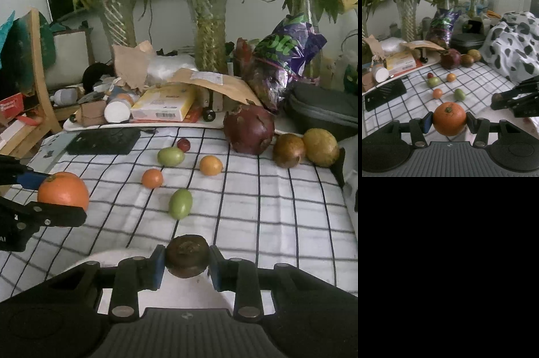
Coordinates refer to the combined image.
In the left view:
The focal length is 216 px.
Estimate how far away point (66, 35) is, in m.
0.636
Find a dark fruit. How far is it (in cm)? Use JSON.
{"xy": [187, 255], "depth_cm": 13.2}
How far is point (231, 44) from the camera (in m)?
0.607
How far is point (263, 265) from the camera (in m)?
0.199
